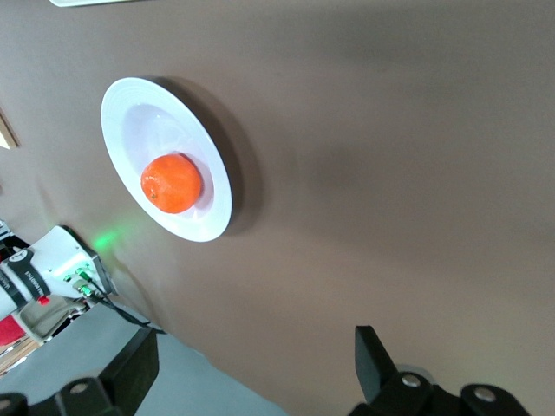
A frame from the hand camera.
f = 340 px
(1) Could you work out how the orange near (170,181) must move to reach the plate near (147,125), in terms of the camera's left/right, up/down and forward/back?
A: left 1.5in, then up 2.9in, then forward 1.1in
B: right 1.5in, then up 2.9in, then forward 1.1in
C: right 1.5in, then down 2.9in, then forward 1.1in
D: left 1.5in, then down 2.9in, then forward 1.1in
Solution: A: left 1.5in, then up 2.9in, then forward 1.1in
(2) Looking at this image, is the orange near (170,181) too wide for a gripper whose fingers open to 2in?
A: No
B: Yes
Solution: B: Yes
